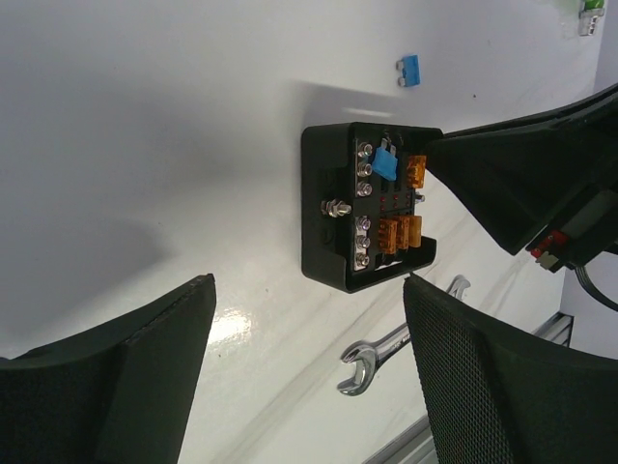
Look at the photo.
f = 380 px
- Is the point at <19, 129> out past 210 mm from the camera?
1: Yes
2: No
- 2
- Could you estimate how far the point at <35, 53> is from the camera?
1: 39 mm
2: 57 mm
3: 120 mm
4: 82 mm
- 3
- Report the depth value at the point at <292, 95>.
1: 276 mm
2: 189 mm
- 2
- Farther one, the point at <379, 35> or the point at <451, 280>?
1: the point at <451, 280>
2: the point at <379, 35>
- 1
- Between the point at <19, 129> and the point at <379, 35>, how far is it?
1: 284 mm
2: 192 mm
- 2
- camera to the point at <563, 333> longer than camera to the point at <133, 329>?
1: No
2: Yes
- 2
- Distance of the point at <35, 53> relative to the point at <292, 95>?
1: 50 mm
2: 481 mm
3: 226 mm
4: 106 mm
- 4
